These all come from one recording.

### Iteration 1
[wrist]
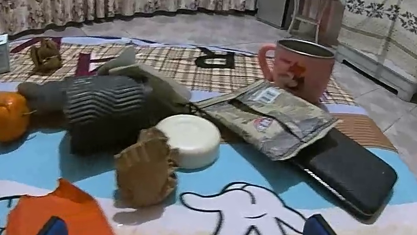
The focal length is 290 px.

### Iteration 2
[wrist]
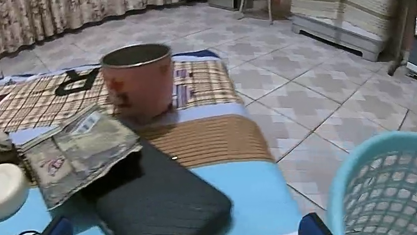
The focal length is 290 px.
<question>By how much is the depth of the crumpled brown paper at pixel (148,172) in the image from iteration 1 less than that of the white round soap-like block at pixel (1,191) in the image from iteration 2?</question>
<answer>0.029 m</answer>
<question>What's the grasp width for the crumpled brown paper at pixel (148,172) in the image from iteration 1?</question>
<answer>0.039 m</answer>
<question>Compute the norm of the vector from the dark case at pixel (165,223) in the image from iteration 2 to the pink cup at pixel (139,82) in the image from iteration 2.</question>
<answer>0.143 m</answer>
